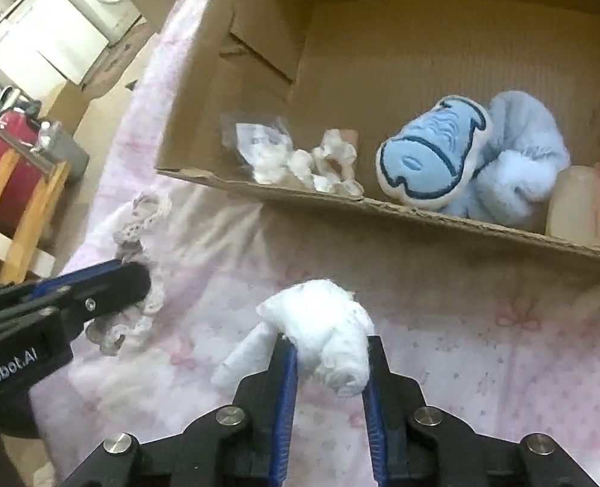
Estimate the distance from the camera to the point at (404, 117).
=> The point at (404, 117) is at a depth of 0.220 m.
What's the camera's distance to the point at (99, 123)?
=> The point at (99, 123) is at a depth of 1.628 m.
What is the direct line distance between the point at (224, 440) and the point at (404, 117)?
=> In the real scene, the point at (224, 440) and the point at (404, 117) are separated by 0.211 m, point to point.
I'm checking: the point at (512, 395) further than 0.06 m from the camera? (Y/N)
=> Y
Estimate how far from the lens the point at (224, 440) is.
=> The distance between the lens and the point at (224, 440) is 0.070 m.
Find the difference in distance from the camera, the point at (134, 26) versus the point at (30, 173).
=> The range offset of the point at (134, 26) beyond the point at (30, 173) is 1.000 m.
